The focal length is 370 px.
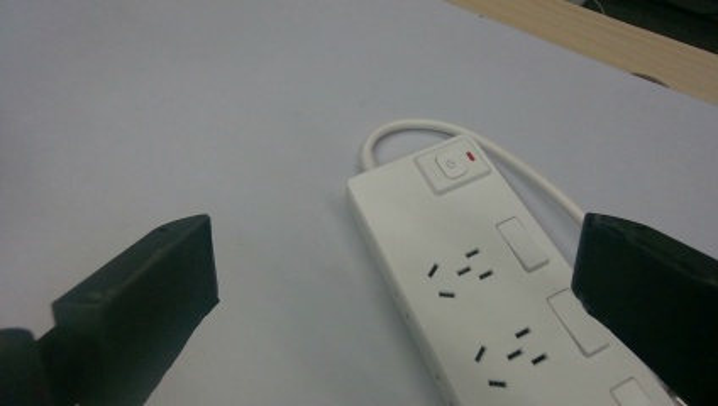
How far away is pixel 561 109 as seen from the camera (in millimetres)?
267

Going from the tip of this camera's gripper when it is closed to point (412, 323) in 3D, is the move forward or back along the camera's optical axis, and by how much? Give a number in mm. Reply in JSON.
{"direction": "forward", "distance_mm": 71}

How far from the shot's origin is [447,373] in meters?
0.17

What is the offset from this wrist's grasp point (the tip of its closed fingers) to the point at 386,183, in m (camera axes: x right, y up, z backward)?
(0.008, 0.017, -0.101)

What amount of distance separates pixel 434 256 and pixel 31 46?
0.38 m

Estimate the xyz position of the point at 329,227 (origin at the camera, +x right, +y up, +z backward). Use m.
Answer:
(-0.018, -0.015, -0.227)

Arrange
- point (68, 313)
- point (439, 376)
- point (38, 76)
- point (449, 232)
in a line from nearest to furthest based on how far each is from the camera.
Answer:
point (68, 313) < point (439, 376) < point (449, 232) < point (38, 76)

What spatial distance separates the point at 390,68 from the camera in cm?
29.2

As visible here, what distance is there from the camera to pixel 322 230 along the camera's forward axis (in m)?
0.23

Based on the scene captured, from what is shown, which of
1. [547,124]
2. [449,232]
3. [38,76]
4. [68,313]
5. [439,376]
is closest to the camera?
[68,313]

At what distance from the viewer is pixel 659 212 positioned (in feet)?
0.74

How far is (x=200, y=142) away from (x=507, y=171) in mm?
212

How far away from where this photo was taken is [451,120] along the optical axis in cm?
26.5

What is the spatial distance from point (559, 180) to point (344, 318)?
164 millimetres

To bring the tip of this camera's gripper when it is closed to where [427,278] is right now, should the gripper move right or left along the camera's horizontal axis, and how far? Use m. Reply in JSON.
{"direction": "right", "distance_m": 0.026}

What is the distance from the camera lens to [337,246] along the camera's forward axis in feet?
0.73

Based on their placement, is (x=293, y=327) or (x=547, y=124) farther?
(x=547, y=124)

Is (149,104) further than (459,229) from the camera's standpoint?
Yes

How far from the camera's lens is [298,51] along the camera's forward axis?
30.4 centimetres

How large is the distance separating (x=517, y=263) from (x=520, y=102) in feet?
0.46

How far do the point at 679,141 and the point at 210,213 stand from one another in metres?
0.32

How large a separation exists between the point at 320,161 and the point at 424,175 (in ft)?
0.24

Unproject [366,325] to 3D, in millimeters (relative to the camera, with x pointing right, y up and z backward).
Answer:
(4, -67, -199)

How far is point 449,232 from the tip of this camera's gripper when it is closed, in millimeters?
94

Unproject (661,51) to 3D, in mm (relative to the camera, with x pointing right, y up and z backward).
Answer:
(264, 132, -319)

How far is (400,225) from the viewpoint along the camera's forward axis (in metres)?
0.20

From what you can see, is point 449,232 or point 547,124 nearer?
point 449,232
